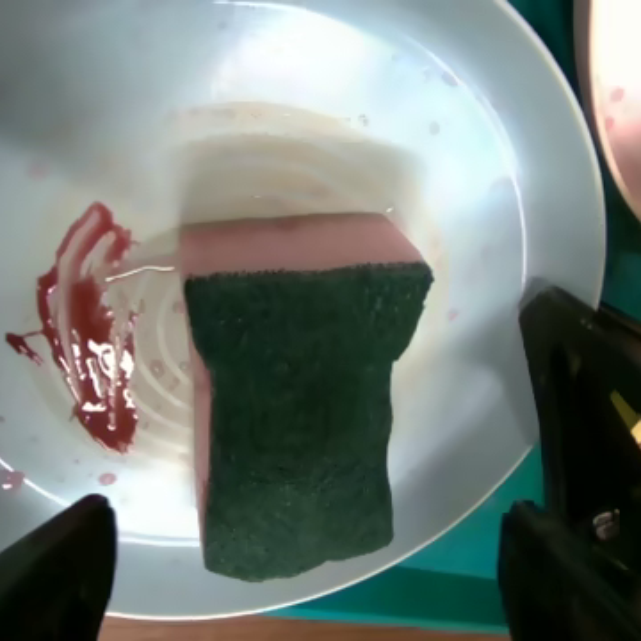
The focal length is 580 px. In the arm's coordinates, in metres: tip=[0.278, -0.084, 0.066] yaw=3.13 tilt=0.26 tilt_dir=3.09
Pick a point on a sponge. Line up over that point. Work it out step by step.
Sponge: at (308, 283)
Going straight down, the gripper lands at: (258, 389)
Offset right in the image ≈ 0.011 m
Offset up in the image ≈ 0.026 m
Image right, in the arm's axes = (cos(yaw), sin(yaw)) = (cos(3.13), sin(3.13)) = (-1.000, 0.012)
Image up, in the arm's axes = (-sin(yaw), cos(yaw)) = (-0.012, -1.000)
Move = offset right × image right + offset up × image up = 0.011 × (-1.000, 0.012) + 0.026 × (-0.012, -1.000) = (-0.011, -0.026) m
New position = tip + move = (0.278, -0.084) + (-0.011, -0.026) = (0.267, -0.110) m
Distance to move = √((-0.011)² + (-0.026)²) = 0.028 m
Lined up before the move (within 0.02 m)? 0.028 ≥ 0.02, so no
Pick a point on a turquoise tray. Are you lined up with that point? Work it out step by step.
Turquoise tray: at (438, 593)
Going straight down, the gripper lands at: (258, 389)
Offset right in the image ≈ 0.074 m
Offset up in the image ≈ -0.126 m
Image right, in the arm's axes = (cos(yaw), sin(yaw)) = (cos(3.13), sin(3.13)) = (-1.000, 0.012)
Image up, in the arm's axes = (-sin(yaw), cos(yaw)) = (-0.012, -1.000)
Move = offset right × image right + offset up × image up = 0.074 × (-1.000, 0.012) + (-0.126) × (-0.012, -1.000) = (-0.072, 0.127) m
New position = tip + move = (0.278, -0.084) + (-0.072, 0.127) = (0.206, 0.043) m
Distance to move = √((-0.072)² + 0.127²) = 0.146 m
Lined up (within 0.02 m)? 0.146 ≥ 0.02, so no
